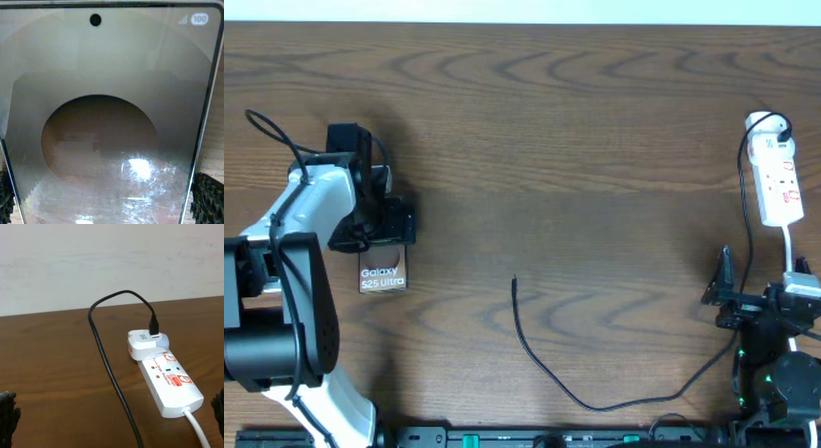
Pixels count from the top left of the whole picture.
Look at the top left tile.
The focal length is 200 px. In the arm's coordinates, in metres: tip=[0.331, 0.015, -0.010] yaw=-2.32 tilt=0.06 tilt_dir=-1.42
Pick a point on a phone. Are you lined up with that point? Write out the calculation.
Phone: at (97, 112)
Going straight down, the gripper lands at: (105, 183)
Gap right in the image: about -0.004 m
Gap up in the image: about 0.038 m
Image right, in the arm's axes = (cos(yaw), sin(yaw)) = (cos(-2.32), sin(-2.32)) = (-0.681, -0.732)
Image up, in the arm's axes = (-sin(yaw), cos(yaw)) = (0.732, -0.681)
Move = gap right * image right + gap up * image up = -0.004 * (-0.681, -0.732) + 0.038 * (0.732, -0.681) = (0.031, -0.023) m
New position = tip + move = (0.331, 0.015) + (0.031, -0.023) = (0.362, -0.008) m
Length of the move = sqrt(0.031^2 + (-0.023)^2) = 0.039 m
Lined up (within 0.02 m)? 0.039 >= 0.02, so no
